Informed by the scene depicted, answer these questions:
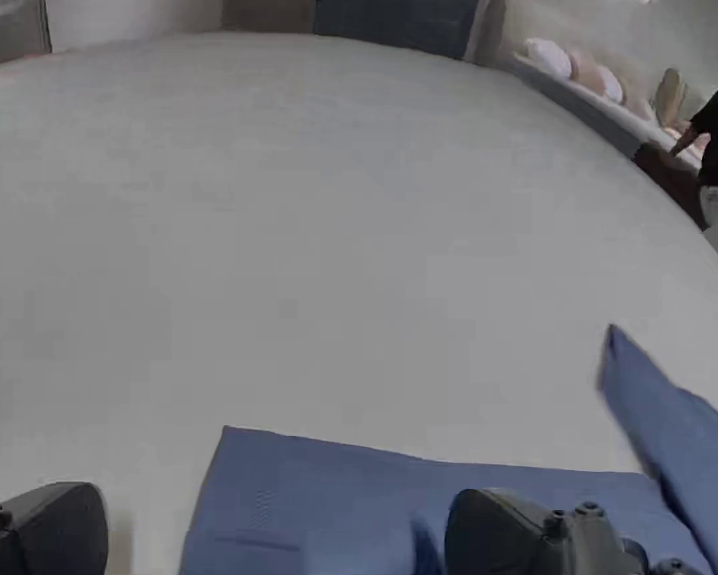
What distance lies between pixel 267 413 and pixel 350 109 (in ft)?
1.257

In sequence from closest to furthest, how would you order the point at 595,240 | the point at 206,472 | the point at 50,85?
the point at 206,472 < the point at 595,240 < the point at 50,85

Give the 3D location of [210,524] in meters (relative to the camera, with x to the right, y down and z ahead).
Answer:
(-0.048, 0.083, 0.106)

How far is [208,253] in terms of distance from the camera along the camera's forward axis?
204mm

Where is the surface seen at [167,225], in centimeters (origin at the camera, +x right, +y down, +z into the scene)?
(-11.8, -4.1, 21.4)

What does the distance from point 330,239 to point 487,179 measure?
209 mm

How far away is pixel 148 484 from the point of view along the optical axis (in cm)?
11.2

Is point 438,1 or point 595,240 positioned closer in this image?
point 595,240

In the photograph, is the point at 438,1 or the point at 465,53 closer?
the point at 438,1

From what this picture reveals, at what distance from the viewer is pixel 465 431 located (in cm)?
16.2

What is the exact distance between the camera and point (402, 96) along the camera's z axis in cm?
51.5

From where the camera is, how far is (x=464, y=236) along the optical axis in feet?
0.898

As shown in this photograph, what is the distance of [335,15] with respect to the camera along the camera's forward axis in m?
2.041

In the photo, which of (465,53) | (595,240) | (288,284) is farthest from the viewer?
(465,53)

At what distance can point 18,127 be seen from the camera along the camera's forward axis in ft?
0.971

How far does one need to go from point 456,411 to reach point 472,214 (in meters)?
0.181

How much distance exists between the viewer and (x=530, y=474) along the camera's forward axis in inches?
5.68

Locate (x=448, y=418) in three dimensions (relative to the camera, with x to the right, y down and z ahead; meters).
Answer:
(0.043, 0.059, 0.164)

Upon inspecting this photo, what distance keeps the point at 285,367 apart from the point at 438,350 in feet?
0.260

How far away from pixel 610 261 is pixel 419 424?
0.284 meters

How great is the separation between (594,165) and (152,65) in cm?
74.7

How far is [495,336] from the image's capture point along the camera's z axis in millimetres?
209

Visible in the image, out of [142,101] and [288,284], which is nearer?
[288,284]
